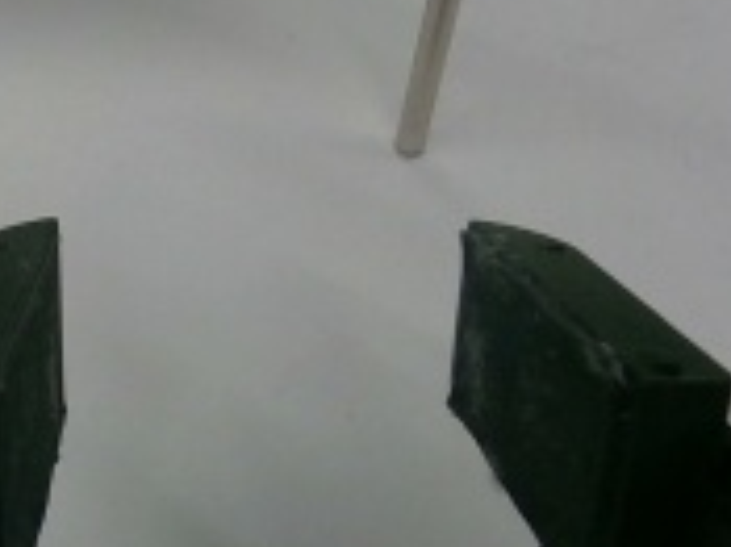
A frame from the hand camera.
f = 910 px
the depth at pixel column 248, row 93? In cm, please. About 19.6 centimetres.
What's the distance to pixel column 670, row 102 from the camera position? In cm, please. About 21.2 centimetres.
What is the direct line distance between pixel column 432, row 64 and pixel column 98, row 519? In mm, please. About 101 millimetres.
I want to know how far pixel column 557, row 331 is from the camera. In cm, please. About 8.3 centimetres.
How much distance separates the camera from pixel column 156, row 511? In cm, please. About 14.3 centimetres.
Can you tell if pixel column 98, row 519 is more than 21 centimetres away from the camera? No.
